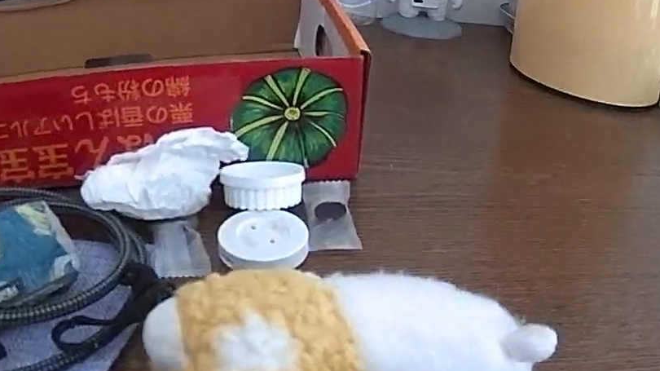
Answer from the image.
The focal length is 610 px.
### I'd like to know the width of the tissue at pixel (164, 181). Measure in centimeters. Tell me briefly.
Maybe 3.6 centimeters.

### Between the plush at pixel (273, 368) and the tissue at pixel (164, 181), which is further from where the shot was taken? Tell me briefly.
The more distant is the tissue.

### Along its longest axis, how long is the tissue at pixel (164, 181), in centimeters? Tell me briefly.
Roughly 7.4 centimeters.

